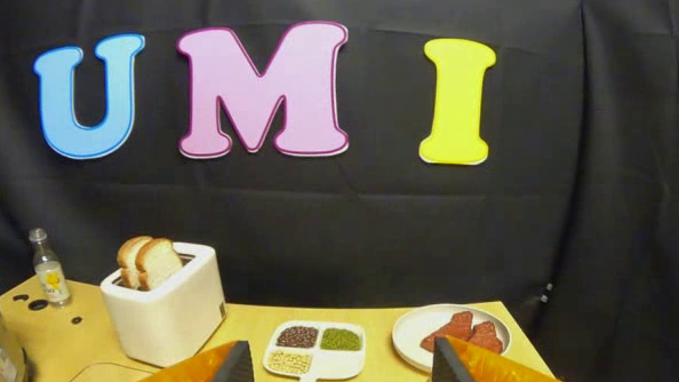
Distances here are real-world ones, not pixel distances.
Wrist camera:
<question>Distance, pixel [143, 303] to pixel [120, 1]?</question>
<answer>75.2 cm.</answer>
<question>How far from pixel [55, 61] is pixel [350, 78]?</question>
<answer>73.2 cm.</answer>
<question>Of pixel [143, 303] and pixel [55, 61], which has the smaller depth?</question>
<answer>Pixel [143, 303].</answer>
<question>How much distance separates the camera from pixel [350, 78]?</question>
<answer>73.4 cm.</answer>
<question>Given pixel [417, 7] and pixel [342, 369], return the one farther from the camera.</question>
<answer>Pixel [417, 7].</answer>
